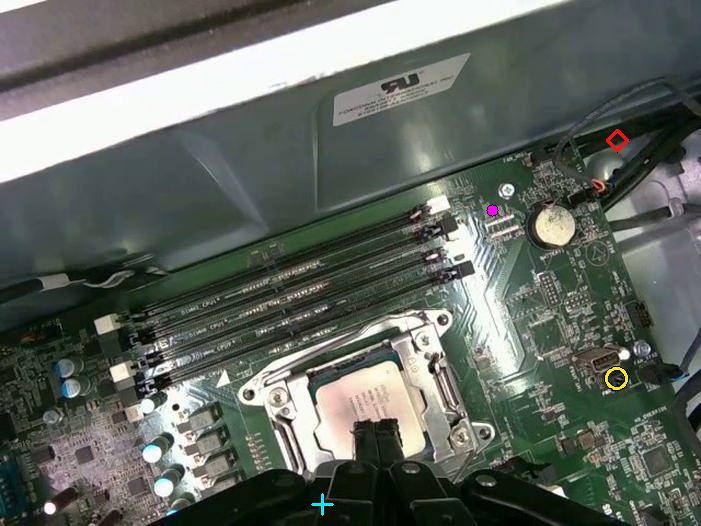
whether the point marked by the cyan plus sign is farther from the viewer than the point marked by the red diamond No
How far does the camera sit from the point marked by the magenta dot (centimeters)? 20.9
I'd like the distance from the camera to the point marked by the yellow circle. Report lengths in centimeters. 20.1
